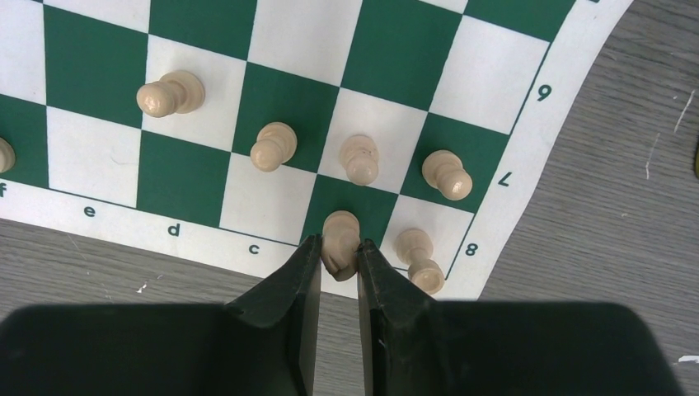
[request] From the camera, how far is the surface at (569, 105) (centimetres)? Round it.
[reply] 14 cm
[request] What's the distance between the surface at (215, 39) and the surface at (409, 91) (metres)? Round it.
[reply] 0.08 m
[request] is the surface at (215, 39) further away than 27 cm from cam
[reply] Nope
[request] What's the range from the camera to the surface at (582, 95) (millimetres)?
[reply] 144 mm
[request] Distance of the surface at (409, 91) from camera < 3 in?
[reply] Nope
